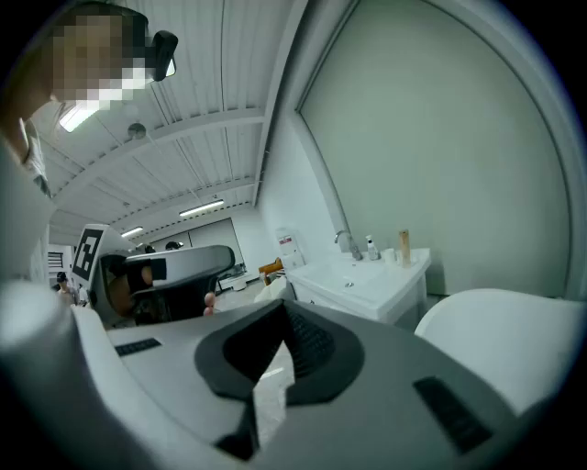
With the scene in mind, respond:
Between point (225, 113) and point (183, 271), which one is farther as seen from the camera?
point (225, 113)

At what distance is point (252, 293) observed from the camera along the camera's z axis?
11.208 ft

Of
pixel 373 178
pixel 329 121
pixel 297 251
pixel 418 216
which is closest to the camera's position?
pixel 418 216

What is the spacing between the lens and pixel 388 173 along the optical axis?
0.759 metres

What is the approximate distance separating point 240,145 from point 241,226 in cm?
304.3

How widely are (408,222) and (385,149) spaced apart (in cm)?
49.7

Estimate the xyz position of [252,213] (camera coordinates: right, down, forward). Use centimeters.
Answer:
(-138.1, -75.3, 491.3)

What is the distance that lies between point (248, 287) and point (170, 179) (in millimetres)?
3481

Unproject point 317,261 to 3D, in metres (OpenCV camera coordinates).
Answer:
(0.278, 0.278, 1.390)

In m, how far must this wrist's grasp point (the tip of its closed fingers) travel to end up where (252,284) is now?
4.566

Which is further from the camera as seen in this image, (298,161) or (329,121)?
(298,161)

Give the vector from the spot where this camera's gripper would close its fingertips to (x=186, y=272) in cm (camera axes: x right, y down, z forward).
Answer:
(-9.0, -1.7, 0.3)

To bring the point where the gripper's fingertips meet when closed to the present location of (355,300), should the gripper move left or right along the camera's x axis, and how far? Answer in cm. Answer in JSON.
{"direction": "right", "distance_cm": 27.9}

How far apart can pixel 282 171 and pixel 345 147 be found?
3.761 ft

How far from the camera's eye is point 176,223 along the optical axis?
4.069 metres

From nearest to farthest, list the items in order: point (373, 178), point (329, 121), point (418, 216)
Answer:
1. point (418, 216)
2. point (373, 178)
3. point (329, 121)

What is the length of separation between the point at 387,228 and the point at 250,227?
447.7cm

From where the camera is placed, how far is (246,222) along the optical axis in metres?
4.804

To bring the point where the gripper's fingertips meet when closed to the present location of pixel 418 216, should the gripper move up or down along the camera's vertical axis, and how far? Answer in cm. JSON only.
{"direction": "up", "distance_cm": 16.1}

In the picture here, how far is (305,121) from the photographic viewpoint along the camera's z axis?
4.432ft

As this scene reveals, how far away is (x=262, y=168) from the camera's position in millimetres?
2955

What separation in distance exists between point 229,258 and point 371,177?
3.607ft

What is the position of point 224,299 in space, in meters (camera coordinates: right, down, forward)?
(-1.864, 1.844, 3.470)

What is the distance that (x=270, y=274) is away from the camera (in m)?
2.733

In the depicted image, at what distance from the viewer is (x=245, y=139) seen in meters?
2.023

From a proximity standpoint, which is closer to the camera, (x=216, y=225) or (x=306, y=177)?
(x=306, y=177)

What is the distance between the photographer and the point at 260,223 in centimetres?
492.7
